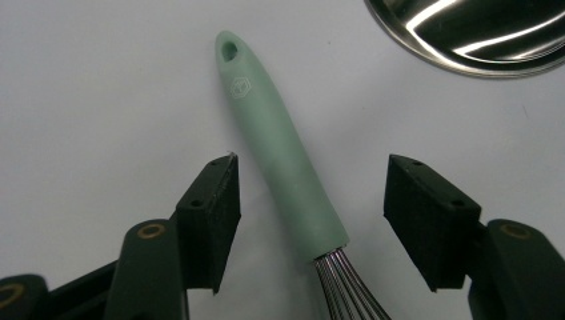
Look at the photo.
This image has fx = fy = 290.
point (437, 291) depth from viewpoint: 13.3 centimeters
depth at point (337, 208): 14.4 centimeters
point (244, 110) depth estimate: 13.6 centimeters
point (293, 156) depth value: 12.6 centimeters
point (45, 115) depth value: 15.9 centimeters
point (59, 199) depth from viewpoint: 14.7 centimeters
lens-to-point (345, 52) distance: 16.7 centimeters
